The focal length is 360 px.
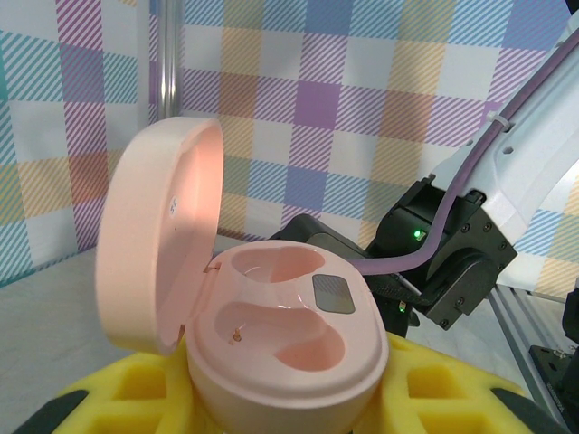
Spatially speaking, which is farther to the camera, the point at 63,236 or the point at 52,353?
the point at 63,236

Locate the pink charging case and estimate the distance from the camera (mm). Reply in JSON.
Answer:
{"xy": [289, 344], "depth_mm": 66}

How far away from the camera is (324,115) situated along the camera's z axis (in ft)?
2.377

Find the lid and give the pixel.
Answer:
(158, 235)

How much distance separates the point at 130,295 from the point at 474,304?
0.762ft

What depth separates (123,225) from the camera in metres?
0.048

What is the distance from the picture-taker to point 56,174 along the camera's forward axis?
0.583m

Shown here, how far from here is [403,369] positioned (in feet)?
0.211

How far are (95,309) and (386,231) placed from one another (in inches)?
16.26

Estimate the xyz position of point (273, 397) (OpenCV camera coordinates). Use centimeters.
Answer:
(-0.2, 2.7, 5.2)

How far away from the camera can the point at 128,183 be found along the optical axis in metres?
0.051

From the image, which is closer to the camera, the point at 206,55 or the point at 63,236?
the point at 63,236

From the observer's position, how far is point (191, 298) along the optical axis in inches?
2.80

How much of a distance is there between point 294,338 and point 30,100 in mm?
621

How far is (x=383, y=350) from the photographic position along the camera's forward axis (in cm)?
6.4

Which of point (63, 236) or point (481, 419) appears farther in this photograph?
point (63, 236)

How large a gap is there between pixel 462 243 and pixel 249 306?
0.191 meters

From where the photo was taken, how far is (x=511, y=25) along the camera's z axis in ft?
1.943

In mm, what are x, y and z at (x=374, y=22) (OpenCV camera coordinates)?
(166, -362, 651)
